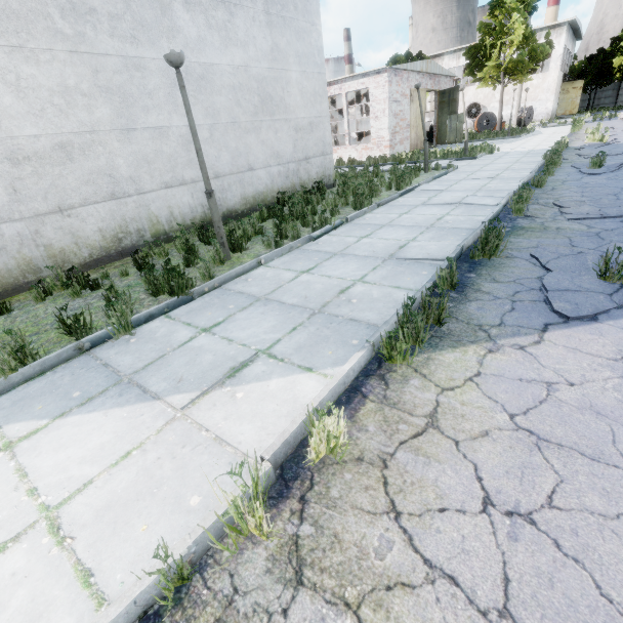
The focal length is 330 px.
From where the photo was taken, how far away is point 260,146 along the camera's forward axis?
1016 cm

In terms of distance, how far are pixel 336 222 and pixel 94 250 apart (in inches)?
212

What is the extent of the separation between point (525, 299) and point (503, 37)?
3641 cm

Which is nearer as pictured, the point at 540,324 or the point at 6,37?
the point at 540,324

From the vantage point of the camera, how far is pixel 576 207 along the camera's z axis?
6683 mm

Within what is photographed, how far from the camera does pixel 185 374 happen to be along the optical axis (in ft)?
10.8

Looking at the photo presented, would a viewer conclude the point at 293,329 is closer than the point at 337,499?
No

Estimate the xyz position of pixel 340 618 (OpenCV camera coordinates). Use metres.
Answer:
(0.13, 1.40, 1.52)

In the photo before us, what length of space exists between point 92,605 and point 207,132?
952 cm

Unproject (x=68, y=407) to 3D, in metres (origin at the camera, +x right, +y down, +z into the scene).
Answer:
(-2.29, 0.90, 3.12)

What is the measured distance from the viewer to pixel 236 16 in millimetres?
8672

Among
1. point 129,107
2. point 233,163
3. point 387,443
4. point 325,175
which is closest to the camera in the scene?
point 387,443

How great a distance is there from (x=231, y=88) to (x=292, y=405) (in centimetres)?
953

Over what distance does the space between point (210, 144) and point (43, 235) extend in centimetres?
458

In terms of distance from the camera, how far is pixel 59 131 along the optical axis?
6.32m

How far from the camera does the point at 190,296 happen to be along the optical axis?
4912 mm

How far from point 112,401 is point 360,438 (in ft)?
7.70

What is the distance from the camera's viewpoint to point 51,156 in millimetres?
6299

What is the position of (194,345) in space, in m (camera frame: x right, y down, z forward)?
(-1.35, 0.39, 3.79)

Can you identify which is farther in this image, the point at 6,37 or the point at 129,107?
the point at 129,107

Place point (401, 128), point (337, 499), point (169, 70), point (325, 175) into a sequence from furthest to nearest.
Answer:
point (401, 128), point (325, 175), point (169, 70), point (337, 499)

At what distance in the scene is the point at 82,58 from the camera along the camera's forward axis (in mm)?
6360

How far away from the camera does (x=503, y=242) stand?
5339mm
